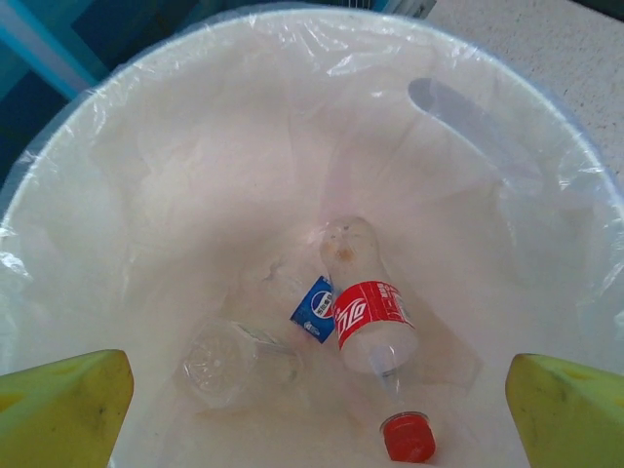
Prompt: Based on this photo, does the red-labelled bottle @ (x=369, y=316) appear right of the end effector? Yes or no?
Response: yes

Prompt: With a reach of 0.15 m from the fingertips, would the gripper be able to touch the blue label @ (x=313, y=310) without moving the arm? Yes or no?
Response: no

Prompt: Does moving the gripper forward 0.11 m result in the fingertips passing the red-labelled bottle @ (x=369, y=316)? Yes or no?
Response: no

